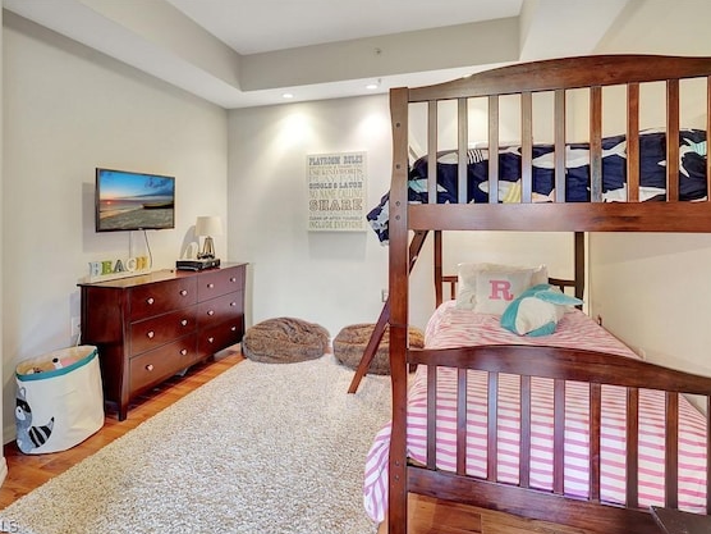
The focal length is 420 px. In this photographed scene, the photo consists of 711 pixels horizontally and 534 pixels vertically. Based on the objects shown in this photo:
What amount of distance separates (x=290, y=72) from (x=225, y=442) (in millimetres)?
2957

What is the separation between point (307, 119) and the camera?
4112mm

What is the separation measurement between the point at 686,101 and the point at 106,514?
3107 millimetres

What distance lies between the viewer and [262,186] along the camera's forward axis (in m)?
4.33

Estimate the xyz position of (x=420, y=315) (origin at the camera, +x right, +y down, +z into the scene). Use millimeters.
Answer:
(600, 455, 3951)

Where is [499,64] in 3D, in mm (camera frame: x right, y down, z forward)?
(1076, -1516, 3204)

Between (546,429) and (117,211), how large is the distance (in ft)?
9.71

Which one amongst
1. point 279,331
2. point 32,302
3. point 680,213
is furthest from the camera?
point 279,331

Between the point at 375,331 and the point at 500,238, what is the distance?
5.26 ft

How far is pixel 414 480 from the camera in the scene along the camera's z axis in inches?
56.2

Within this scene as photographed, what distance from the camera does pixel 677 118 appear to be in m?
1.17

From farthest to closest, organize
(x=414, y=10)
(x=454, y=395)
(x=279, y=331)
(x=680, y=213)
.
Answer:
1. (x=279, y=331)
2. (x=414, y=10)
3. (x=454, y=395)
4. (x=680, y=213)

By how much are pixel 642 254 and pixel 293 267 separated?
2904 mm

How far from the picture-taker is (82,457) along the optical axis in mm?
2159

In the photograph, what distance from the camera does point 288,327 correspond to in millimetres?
4013

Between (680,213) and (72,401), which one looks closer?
(680,213)

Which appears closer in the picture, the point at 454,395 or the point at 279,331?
the point at 454,395

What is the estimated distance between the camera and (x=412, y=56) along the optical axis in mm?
3314

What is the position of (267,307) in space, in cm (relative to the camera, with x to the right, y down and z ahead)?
(-92, 43, 437)

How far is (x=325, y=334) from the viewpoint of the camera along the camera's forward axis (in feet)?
13.1

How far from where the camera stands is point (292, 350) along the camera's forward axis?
3701mm

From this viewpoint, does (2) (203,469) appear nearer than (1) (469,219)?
No

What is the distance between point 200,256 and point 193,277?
72 centimetres
